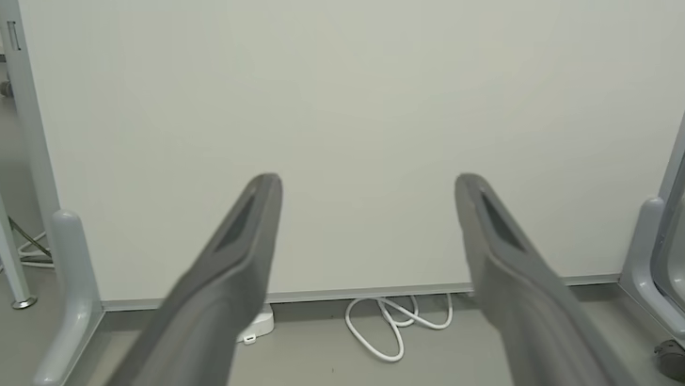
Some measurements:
Where along the depth axis is the point at x=297, y=90, counting from the camera, in centimeters? 64.2 centimeters
What's the z-distance of the point at x=15, y=187 from the camera, in centimeters? 134.2 centimeters
Let me check the distance from the point at x=297, y=90 to the point at x=559, y=51. (in centimeters) 38.6 centimeters
How far is the point at x=299, y=333 from where the picture was taken, in centimeters? 83.3 centimeters
What's the depth to the point at x=559, y=51, in centimeters? 63.5 centimeters
Quick one: depth of the point at x=338, y=39, in centimeters? 61.2 centimeters
Which has the larger depth value, the point at x=558, y=136 or the point at x=143, y=11? The point at x=558, y=136
distance from the point at x=143, y=11 to the point at x=15, y=187, in centimeters? 102.5 centimeters
